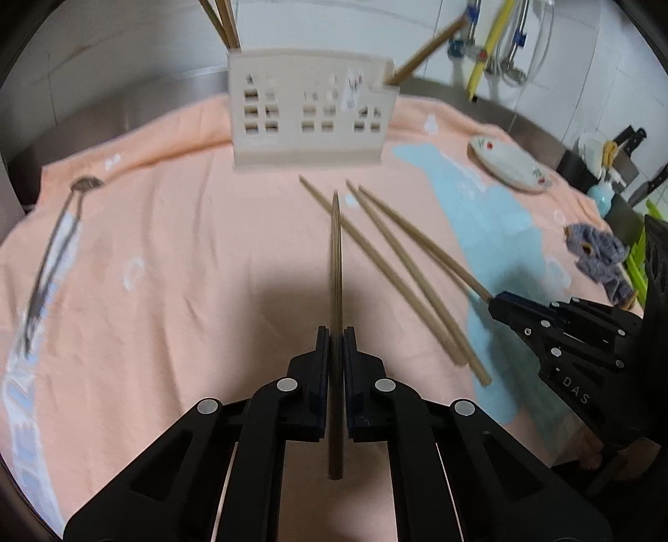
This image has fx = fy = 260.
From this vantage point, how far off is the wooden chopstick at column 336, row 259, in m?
Roughly 0.192 meters.

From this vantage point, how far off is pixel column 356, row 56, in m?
Roughly 0.191 meters.

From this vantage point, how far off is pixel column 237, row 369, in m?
Roughly 0.136 meters.

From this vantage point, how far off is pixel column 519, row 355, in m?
Roughly 0.163 meters.

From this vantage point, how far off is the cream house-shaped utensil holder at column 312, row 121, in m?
Roughly 0.243 meters.

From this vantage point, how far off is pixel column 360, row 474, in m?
Roughly 0.107 meters.

